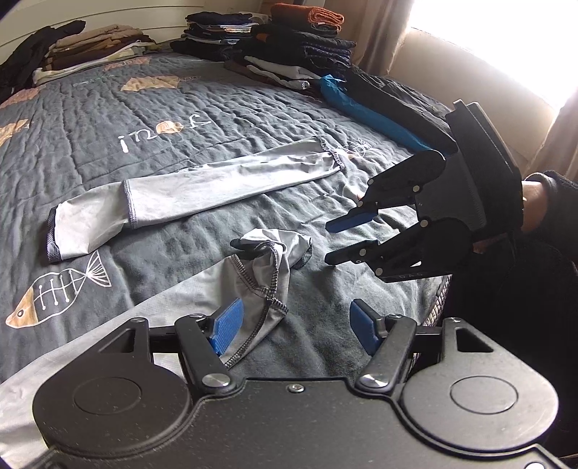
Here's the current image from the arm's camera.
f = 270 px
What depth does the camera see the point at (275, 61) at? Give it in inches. About 30.8in.
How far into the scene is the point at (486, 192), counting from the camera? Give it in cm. Roughly 15.9cm from the viewpoint.
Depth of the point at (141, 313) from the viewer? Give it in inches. Depth: 7.8in.
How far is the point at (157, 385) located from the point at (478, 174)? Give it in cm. Roughly 21.4cm in a straight line.
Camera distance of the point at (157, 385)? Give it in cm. 5.3cm or so.
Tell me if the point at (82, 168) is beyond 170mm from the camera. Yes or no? yes
